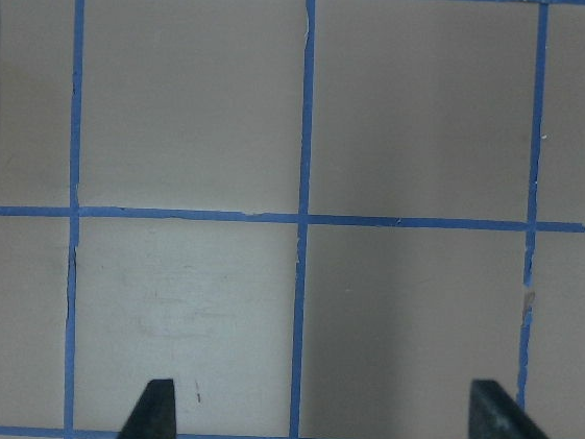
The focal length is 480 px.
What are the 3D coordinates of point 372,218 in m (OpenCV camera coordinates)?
(0.085, -0.001, 0.513)

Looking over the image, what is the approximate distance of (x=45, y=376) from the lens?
50.9 cm

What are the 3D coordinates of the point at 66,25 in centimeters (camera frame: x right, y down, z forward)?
(-23.6, -20.2, 49.7)

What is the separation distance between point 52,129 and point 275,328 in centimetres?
31.5

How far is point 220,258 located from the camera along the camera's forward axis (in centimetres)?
51.0

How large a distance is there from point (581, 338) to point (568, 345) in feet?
0.051

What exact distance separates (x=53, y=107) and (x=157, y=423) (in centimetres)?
46.3

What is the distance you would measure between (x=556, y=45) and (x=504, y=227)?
0.652 ft

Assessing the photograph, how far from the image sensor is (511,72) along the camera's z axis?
51.1 centimetres

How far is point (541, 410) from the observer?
0.524 m

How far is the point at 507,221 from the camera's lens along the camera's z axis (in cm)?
51.6

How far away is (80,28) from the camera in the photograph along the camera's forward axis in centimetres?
49.8

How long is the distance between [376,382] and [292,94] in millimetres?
318

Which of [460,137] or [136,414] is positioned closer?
[136,414]

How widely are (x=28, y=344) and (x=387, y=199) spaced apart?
410 mm

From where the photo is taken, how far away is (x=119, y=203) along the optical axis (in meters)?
0.505

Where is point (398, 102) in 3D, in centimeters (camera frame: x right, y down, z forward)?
(11.1, -12.2, 50.9)

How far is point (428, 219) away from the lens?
51.4 cm

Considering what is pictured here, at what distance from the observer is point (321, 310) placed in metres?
0.515

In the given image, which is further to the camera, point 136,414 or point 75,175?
point 75,175
